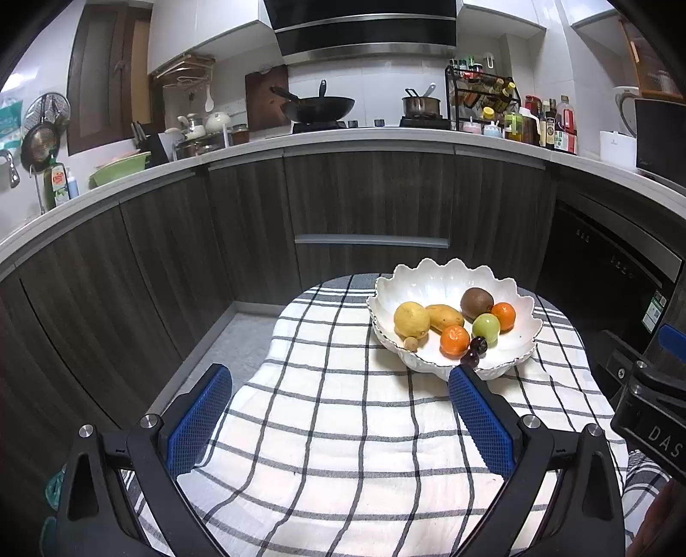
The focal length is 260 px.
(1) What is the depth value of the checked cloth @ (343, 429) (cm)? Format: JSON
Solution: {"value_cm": 29.0}
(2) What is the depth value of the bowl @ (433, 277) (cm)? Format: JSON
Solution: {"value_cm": 50.0}
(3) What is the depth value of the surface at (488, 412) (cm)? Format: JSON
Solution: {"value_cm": 7.2}
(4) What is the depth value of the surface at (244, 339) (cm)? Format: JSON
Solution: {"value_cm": 117.3}
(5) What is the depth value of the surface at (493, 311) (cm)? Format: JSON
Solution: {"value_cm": 39.1}
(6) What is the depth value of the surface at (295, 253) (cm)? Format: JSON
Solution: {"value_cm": 105.9}
